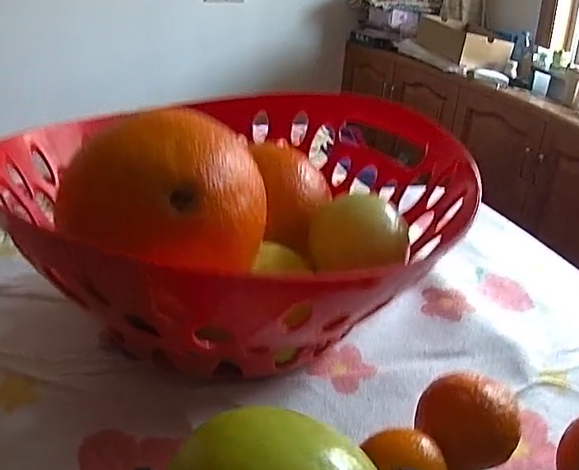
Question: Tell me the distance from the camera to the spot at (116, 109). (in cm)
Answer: 196.7 cm

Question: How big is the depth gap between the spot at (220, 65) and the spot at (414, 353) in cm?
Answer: 180.6 cm

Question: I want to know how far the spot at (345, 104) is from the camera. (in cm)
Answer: 33.0 cm

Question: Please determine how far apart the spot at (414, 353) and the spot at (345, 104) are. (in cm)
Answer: 16.8 cm

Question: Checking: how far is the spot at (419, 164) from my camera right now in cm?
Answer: 28.9 cm

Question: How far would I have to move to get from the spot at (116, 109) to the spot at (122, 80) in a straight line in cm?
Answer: 12.9 cm

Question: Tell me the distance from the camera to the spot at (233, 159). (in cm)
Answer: 16.7 cm

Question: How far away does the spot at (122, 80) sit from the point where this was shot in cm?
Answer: 191.9 cm

